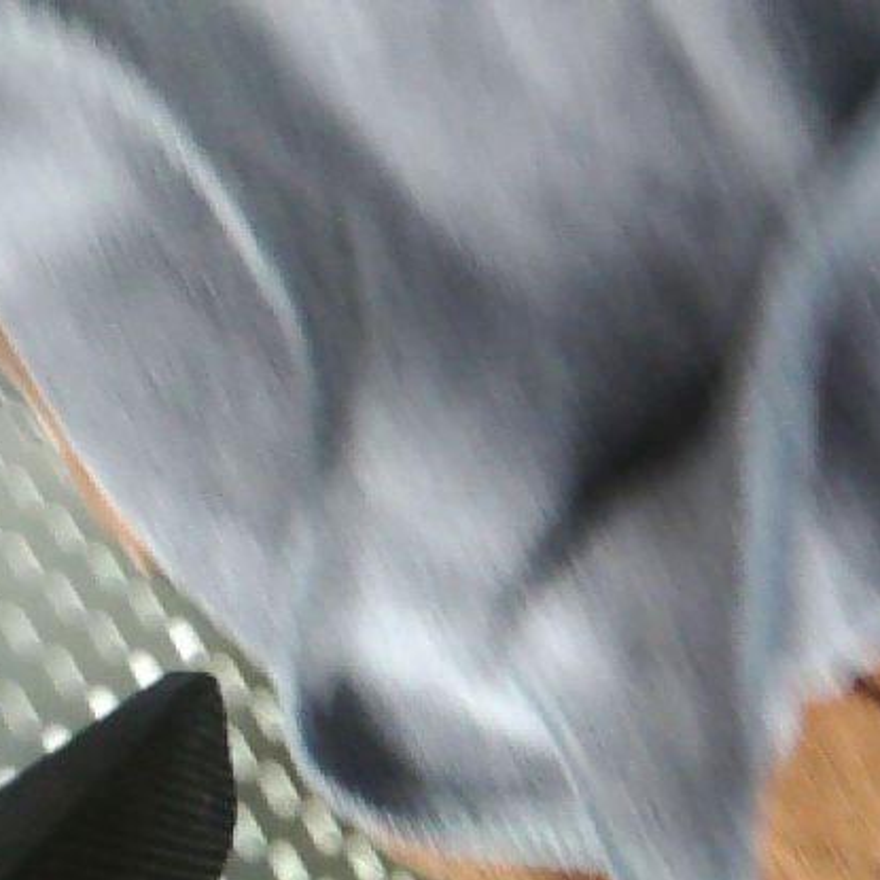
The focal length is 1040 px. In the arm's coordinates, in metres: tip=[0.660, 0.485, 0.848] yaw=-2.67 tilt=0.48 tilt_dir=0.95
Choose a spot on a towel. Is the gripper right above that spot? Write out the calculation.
Towel: pixel (554, 380)
Where the gripper would land: (659, 622)
Gap right in the picture ≈ -0.023 m
Gap up in the picture ≈ 0.023 m
Picture right, in the arm's axes = (cos(yaw), sin(yaw)) = (cos(-2.67), sin(-2.67)) = (-0.891, -0.454)
Picture up, in the arm's axes = (-sin(yaw), cos(yaw)) = (0.454, -0.891)
Move = gap right × picture right + gap up × picture up = -0.023 × (-0.891, -0.454) + 0.023 × (0.454, -0.891) = (0.031, -0.010) m
New position = tip + move = (0.660, 0.485) + (0.031, -0.010) = (0.691, 0.475) m
Length of the move = √(0.031² + (-0.010)²) = 0.033 m
Lined up (within 0.02 m)? 0.033 ≥ 0.02, so no
